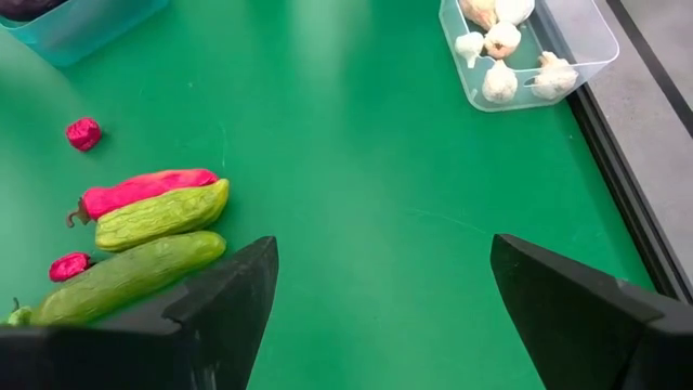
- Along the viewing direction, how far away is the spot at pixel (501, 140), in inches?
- Depth: 16in.
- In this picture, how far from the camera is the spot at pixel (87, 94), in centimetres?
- Roughly 42cm from the viewpoint.
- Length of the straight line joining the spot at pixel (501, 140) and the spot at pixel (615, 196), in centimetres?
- Close to 14cm.
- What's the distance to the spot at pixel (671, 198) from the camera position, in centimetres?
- Depth: 127cm.
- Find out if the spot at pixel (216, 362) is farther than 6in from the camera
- no
